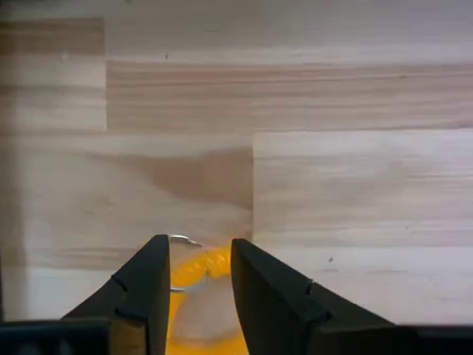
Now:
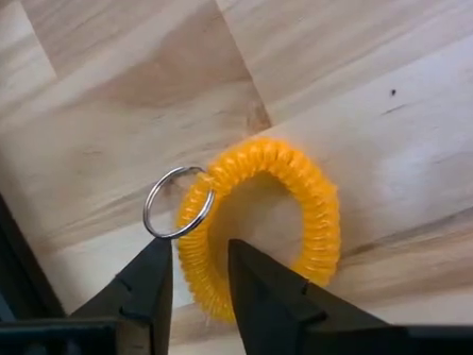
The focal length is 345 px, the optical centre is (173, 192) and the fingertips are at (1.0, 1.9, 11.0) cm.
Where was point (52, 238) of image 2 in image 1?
[28, 255]
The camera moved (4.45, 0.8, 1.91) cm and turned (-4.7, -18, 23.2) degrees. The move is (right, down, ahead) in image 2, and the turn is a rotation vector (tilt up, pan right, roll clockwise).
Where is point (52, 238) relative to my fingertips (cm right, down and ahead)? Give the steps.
Same point in image 1: (28, 255)
Lens distortion: small
With the camera's turn undone = (28, 255) rotated by (4.7, 18, -23.2) degrees = (170, 251)
Shift in x = 170 − 52 = 118 px
Pixels from centre = 170 − 173 = -3 px
Depth = (focal length × move right − pixels from centre × move ahead) ÷ shift = (345 × 4.45 − (-3) × 1.91) ÷ 118 = (1535.25 − (-5.73)) ÷ 118 = 1540.98 ÷ 118 = 13.1 cm
Right of the camera = (x − centre x) × depth ÷ focal length = (52 − 173) × 13.1 ÷ 345 = -4.6 cm
Down from the camera = (y − centre y) × depth ÷ focal length = (238 − 192) × 13.1 ÷ 345 = 1.7 cm
Offset = (right, down, depth) − fingertips = (-4.6, 1.7, 13.1) − (1.0, 1.9, 11.0) = (-5.6, -0.2, 2.1) cm
Between the fingers? no
